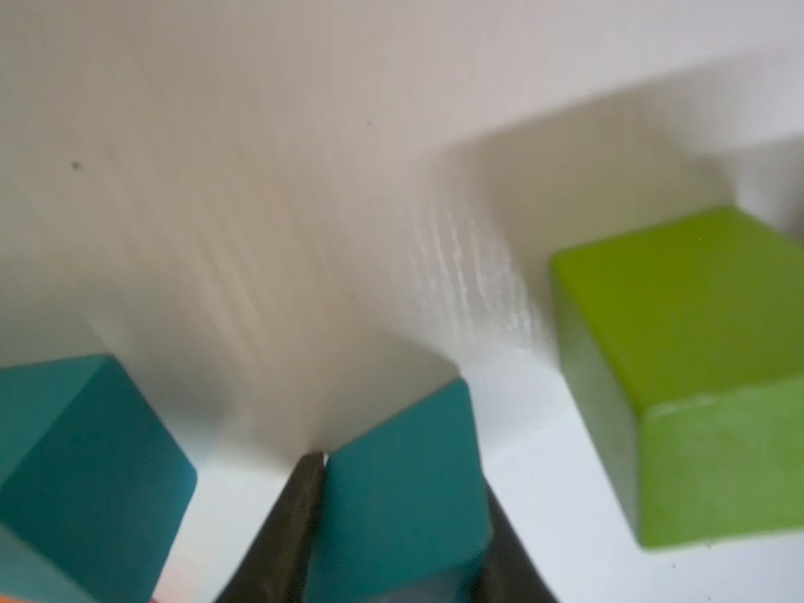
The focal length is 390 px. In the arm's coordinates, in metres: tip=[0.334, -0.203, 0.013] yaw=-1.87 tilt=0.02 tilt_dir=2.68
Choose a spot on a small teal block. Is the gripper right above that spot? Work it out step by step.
Small teal block: at (399, 499)
Going straight down, the gripper lands at: (387, 467)
Error right in the image ≈ 0.003 m
Error up in the image ≈ 0.019 m (measured parallel to the ground, though from here the point appears below the landing spot)
Image right, in the arm's axes = (cos(yaw), sin(yaw)) = (cos(-1.87), sin(-1.87)) = (-0.295, -0.956)
Image up, in the arm's axes = (-sin(yaw), cos(yaw)) = (0.956, -0.295)
Move = error right × image right + error up × image up = 0.003 × (-0.295, -0.956) + 0.019 × (0.956, -0.295) = (0.017, -0.008) m
Goal = tip + move = (0.334, -0.203) + (0.017, -0.008) = (0.351, -0.211) m
Distance to move = √(0.017² + (-0.008)²) = 0.019 m
Lined up (within 0.02 m)? 0.019 < 0.02, so yes
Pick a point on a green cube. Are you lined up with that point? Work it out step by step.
Green cube: at (740, 363)
Going straight down, the gripper lands at: (387, 467)
Error right in the image ≈ 0.038 m
Error up in the image ≈ 0.059 m
Image right, in the arm's axes = (cos(yaw), sin(yaw)) = (cos(-1.87), sin(-1.87)) = (-0.295, -0.956)
Image up, in the arm's axes = (-sin(yaw), cos(yaw)) = (0.956, -0.295)
Move = error right × image right + error up × image up = 0.038 × (-0.295, -0.956) + 0.059 × (0.956, -0.295) = (0.045, -0.054) m
Goal = tip + move = (0.334, -0.203) + (0.045, -0.054) = (0.379, -0.257) m
Distance to move = √(0.045² + (-0.054)²) = 0.070 m
Lined up (within 0.02 m)? 0.070 ≥ 0.02, so no
